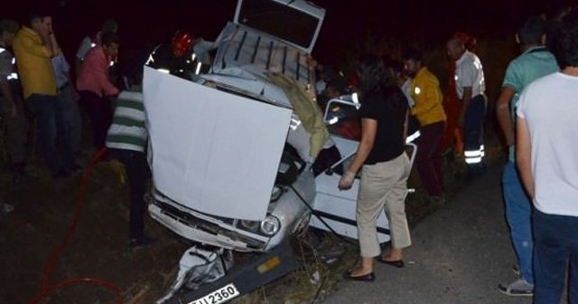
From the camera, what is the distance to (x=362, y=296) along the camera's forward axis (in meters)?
5.23

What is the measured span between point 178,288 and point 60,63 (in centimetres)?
315

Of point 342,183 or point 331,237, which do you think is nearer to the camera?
point 342,183

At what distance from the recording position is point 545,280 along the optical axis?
390 centimetres

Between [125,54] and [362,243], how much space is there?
7969 millimetres

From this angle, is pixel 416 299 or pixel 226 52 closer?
pixel 416 299

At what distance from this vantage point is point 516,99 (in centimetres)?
475

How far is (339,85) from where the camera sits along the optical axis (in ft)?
27.8

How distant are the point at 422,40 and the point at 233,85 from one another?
8200 mm

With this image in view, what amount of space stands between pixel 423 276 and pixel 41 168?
4.43 metres

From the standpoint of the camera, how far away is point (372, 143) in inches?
195

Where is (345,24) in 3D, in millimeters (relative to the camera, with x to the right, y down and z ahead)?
(1142, -2567, 15859)

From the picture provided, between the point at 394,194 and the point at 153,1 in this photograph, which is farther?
the point at 153,1

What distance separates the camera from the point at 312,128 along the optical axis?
5.82 metres

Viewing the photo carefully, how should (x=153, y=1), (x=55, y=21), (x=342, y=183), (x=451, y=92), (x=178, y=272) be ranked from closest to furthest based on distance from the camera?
(x=342, y=183) → (x=178, y=272) → (x=451, y=92) → (x=55, y=21) → (x=153, y=1)

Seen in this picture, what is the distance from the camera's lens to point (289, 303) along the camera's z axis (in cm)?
535

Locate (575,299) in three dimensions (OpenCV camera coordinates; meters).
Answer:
(1.50, 0.77, 4.09)

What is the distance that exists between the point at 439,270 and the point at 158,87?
235cm

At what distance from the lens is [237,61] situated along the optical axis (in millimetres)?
8266

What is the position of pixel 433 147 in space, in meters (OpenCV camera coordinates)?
(1.26, -0.04, 6.84)

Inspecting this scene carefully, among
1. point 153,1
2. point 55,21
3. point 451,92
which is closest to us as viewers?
point 451,92

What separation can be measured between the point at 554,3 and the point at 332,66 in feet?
17.9

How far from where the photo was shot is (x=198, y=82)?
233 inches
